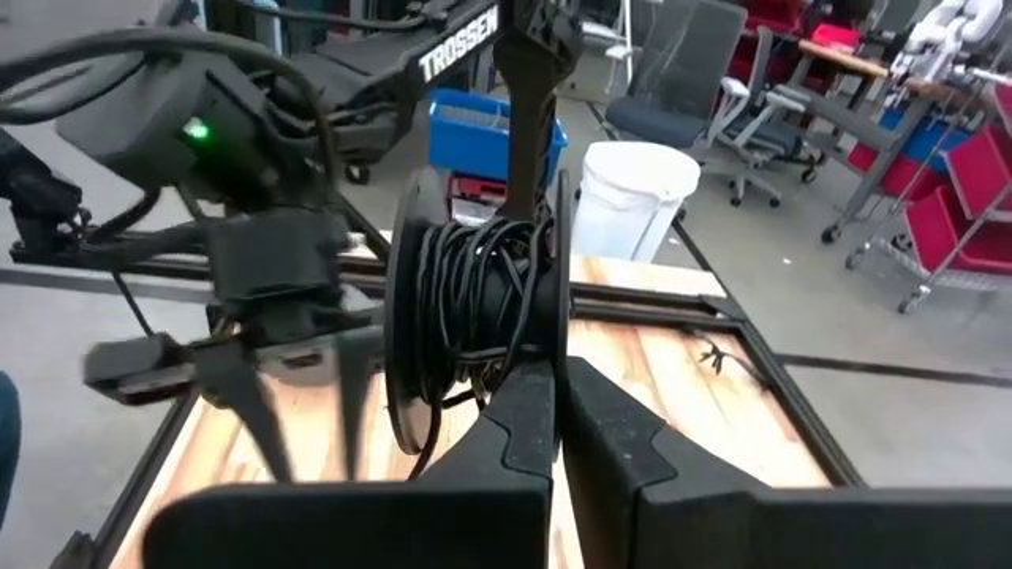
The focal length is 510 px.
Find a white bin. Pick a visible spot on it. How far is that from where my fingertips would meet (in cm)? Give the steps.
Where the fingertips would meet: pixel (558, 374), depth ≈ 10.9 cm
White bin: pixel (641, 176), depth ≈ 179.9 cm
Ahead = object depth − fingertip depth = 179.9 − 10.9 = 169.0 cm
Right of the fingertips ≈ 45.7 cm
Down from the fingertips ≈ -40.9 cm
Straight-line distance = √(ahead² + right² + down²) = √(169.0² + 45.7² + (-40.9)²) = 179.8 cm
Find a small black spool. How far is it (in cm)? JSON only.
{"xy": [422, 214], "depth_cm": 13.3}
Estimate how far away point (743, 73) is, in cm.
350.3
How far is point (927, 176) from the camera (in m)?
2.794
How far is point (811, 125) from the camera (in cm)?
386.2
